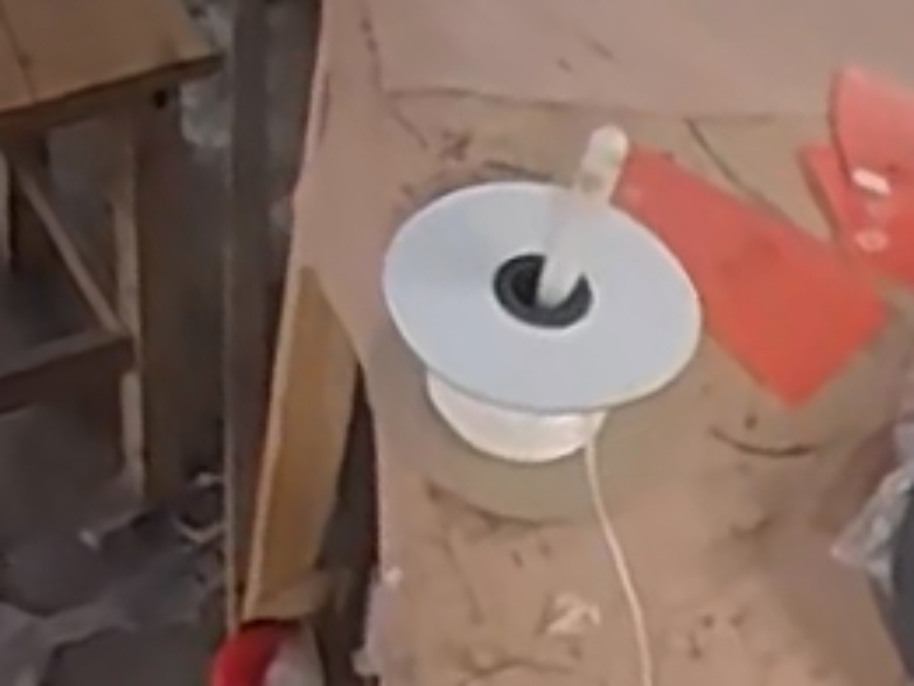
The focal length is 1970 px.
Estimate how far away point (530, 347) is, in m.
0.573
